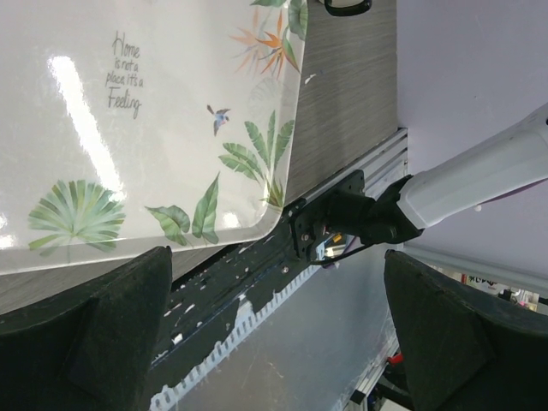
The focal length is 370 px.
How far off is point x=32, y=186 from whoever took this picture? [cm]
Roughly 26.2 centimetres.
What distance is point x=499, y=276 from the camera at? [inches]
Roughly 29.9 inches.
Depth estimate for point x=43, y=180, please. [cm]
Roughly 26.7 centimetres.
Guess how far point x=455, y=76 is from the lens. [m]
Roughly 0.656 metres.
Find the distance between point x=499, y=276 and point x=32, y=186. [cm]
Roughly 83.0 centimetres.
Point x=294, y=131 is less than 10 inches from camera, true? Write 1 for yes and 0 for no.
0
